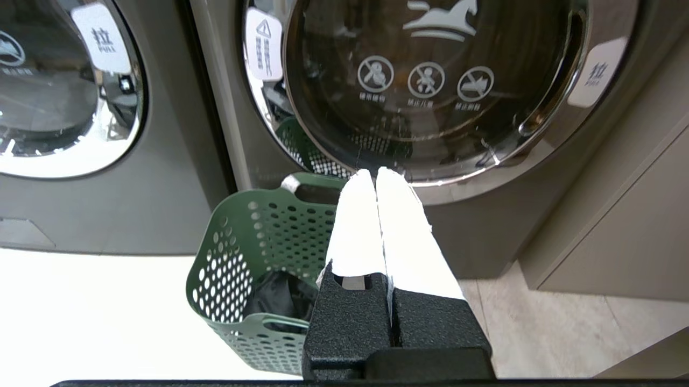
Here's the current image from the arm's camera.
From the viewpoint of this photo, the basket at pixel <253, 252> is 77 cm away.
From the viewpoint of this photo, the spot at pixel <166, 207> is 77 cm away.
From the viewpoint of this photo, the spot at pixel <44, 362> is 73 cm away.
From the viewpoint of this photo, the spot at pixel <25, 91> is 58 cm away.
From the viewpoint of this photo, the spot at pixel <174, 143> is 65 cm away.
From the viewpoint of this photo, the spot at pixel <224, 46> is 50 cm away.
